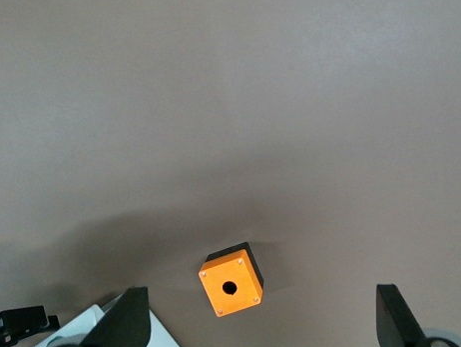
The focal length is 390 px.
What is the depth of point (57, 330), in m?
0.616
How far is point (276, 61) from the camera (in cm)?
58.1
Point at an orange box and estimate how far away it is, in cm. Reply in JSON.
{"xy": [230, 274], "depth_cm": 57.2}
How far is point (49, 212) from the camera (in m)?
0.633
